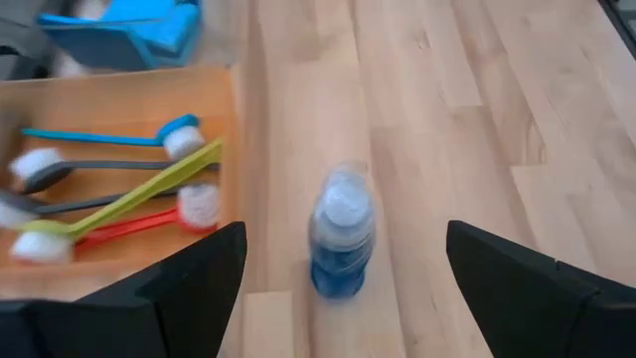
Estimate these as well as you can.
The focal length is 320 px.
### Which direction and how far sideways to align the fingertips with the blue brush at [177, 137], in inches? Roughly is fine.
Left 6 in

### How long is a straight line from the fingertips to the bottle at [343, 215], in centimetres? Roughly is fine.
4 cm

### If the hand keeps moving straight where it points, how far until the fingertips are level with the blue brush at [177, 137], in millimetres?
217 mm

